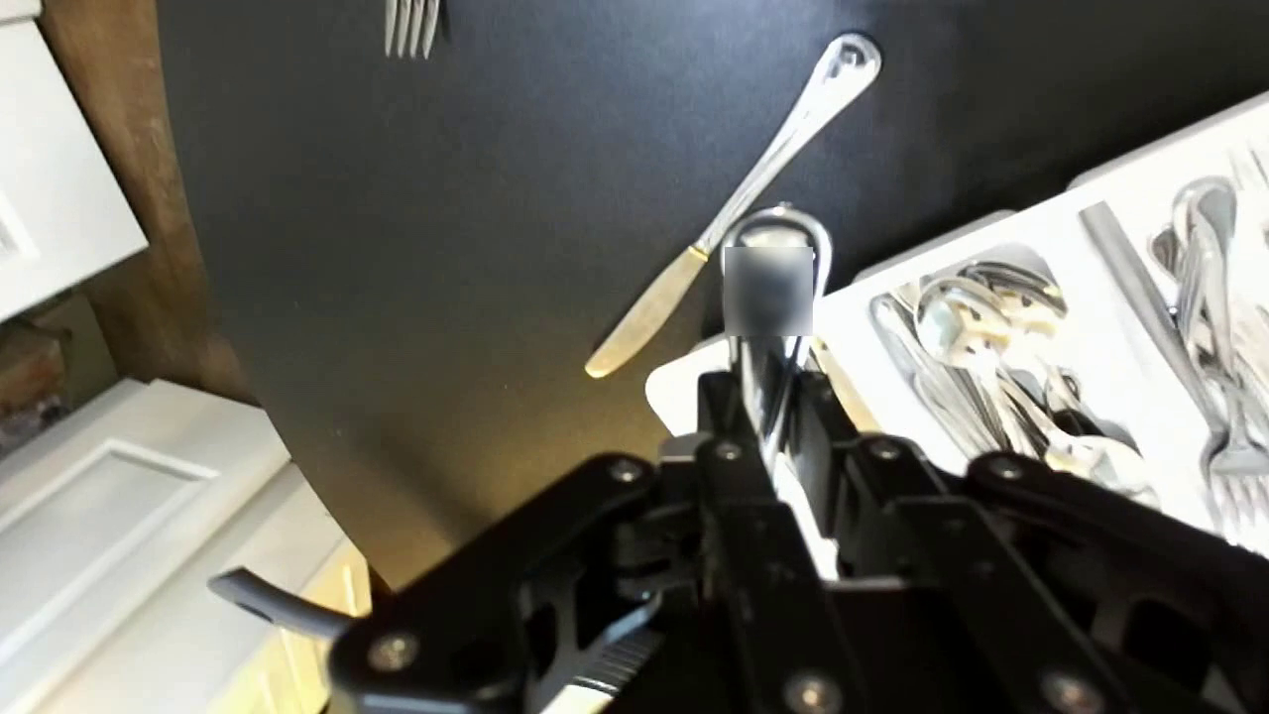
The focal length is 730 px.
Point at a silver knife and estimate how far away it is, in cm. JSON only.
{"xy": [848, 67], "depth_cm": 29.3}
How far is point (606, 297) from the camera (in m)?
0.392
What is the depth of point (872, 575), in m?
0.114
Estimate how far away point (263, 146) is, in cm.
40.2
